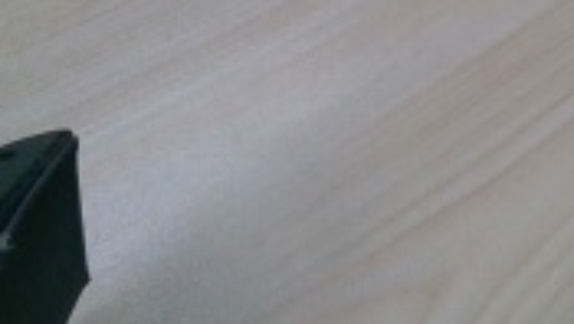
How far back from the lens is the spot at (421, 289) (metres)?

0.155 meters.

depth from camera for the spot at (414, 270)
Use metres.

0.156 meters.

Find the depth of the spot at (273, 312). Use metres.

0.145 meters.

